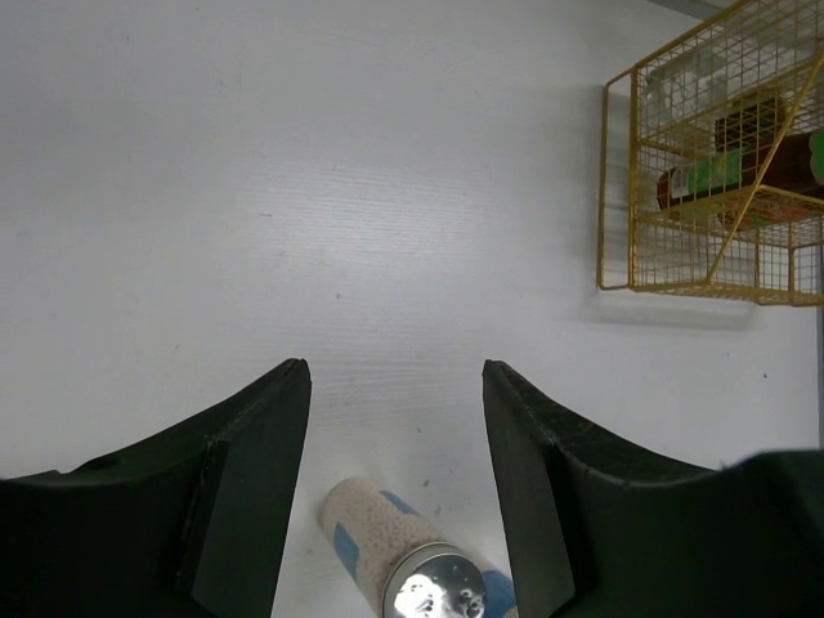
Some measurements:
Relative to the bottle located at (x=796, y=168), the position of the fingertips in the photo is lower.
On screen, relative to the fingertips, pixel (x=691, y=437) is lower.
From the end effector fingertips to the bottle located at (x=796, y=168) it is 40 cm.
